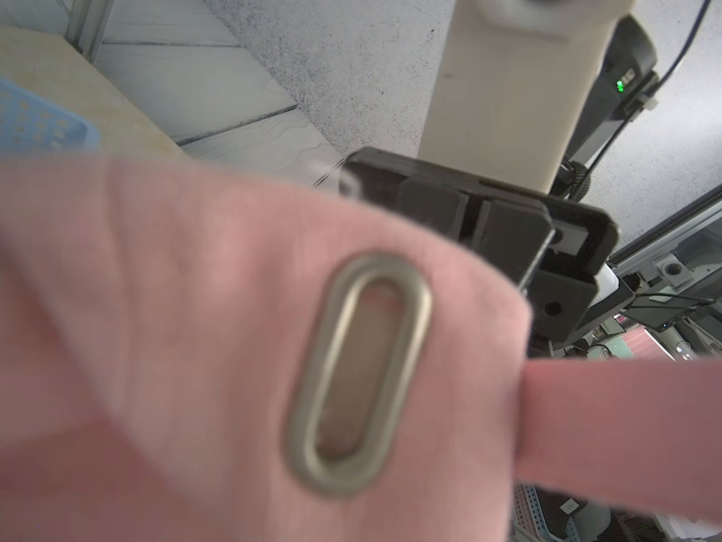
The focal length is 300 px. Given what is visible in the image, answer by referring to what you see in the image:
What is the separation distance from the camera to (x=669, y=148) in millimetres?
518

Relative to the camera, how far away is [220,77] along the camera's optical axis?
24.06 inches

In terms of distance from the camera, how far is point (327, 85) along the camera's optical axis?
23.67 inches

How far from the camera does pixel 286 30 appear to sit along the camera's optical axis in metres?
0.579

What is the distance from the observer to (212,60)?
602 mm

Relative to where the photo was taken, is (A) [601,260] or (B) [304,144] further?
(B) [304,144]

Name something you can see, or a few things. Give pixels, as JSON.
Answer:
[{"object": "oval metal eyelet", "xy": [358, 376]}, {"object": "strap", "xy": [649, 423]}]

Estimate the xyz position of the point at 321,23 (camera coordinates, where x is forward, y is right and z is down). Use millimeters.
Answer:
(564, -66, -405)

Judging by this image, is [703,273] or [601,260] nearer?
[601,260]

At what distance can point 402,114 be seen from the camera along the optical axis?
59.5 cm

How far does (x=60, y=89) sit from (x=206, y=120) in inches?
7.69

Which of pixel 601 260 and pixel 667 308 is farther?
pixel 667 308

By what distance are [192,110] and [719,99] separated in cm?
95.0

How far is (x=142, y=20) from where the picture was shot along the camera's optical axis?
0.587 metres

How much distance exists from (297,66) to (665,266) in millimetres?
817

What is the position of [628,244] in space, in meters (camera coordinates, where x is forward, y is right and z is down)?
(0.596, 0.570, -0.054)

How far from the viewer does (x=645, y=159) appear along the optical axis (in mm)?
532

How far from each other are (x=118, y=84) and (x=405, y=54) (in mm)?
537
